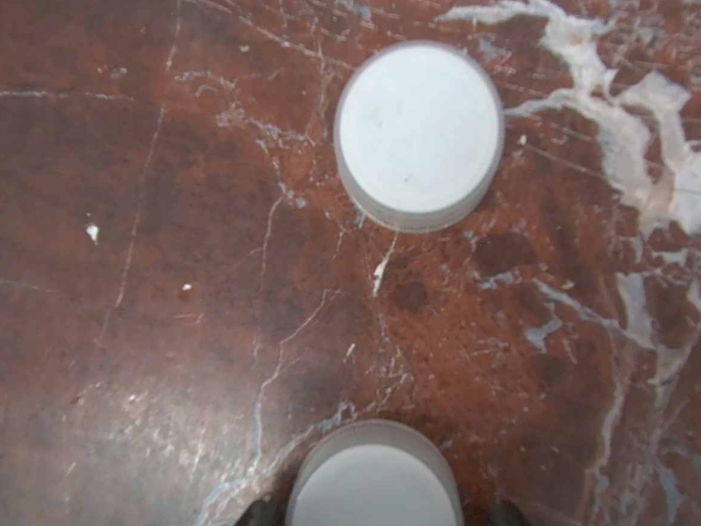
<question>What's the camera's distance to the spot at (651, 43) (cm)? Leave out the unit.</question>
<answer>10.1</answer>
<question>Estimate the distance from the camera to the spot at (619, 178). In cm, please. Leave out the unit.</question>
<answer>9.8</answer>
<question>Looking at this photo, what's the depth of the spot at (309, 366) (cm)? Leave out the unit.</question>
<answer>10.2</answer>
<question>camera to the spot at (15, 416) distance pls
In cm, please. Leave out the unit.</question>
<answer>10.9</answer>
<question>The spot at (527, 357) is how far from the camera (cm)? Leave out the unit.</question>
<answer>9.6</answer>
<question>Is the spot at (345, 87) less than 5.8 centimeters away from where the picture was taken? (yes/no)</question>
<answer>no</answer>
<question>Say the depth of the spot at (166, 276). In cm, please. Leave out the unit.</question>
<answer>10.8</answer>
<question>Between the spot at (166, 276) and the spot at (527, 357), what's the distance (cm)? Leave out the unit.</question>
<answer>9.4</answer>
